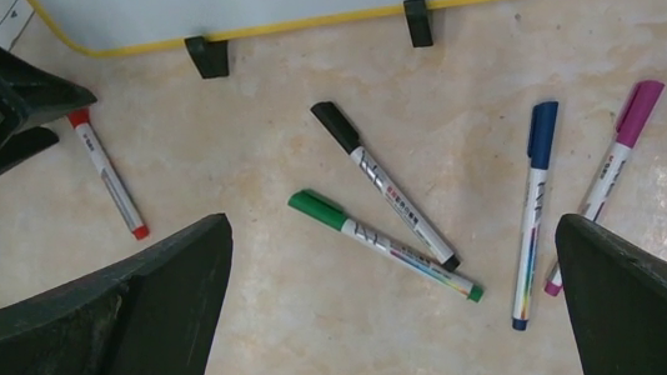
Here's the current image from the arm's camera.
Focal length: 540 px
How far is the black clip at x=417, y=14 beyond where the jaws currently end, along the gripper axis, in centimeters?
approximately 19.1 centimeters

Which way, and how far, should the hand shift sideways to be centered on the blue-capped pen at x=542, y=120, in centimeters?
right: 8.6 centimeters

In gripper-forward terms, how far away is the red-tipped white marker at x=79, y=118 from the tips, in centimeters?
approximately 20.6 centimeters

